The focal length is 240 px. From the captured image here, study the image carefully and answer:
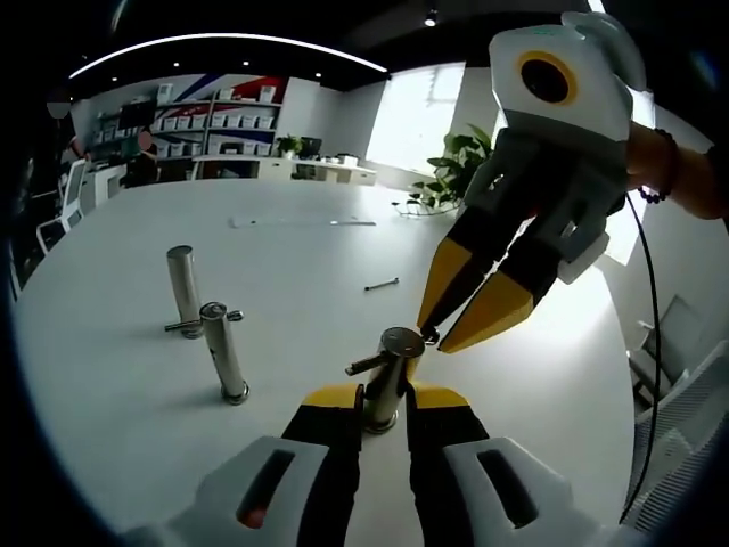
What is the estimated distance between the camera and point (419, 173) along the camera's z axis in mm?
3210

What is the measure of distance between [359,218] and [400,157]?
136.14 inches

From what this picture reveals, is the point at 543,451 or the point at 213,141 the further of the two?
the point at 213,141

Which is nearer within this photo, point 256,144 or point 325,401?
point 325,401

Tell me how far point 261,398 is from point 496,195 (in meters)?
0.172

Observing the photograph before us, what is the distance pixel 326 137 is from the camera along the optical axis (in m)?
4.757

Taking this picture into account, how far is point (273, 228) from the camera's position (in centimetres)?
36.1

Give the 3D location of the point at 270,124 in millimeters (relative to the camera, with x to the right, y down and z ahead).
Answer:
(-2182, -3075, 3802)

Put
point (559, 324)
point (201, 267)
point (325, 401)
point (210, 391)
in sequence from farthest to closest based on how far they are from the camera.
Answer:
point (559, 324)
point (201, 267)
point (210, 391)
point (325, 401)

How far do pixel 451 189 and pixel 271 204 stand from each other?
1.693 feet

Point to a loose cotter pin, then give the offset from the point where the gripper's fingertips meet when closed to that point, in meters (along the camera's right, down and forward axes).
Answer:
(383, 284), offset (0.002, -0.051, 0.161)

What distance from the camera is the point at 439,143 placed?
2.883 metres

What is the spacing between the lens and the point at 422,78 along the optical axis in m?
2.867

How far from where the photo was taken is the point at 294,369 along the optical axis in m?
0.145

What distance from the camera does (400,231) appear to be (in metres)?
0.500

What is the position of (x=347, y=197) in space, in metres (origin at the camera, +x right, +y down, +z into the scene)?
(-0.097, -0.252, 0.731)

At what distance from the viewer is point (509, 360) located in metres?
0.200

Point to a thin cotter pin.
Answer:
(367, 362)

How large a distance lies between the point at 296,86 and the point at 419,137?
3125 mm
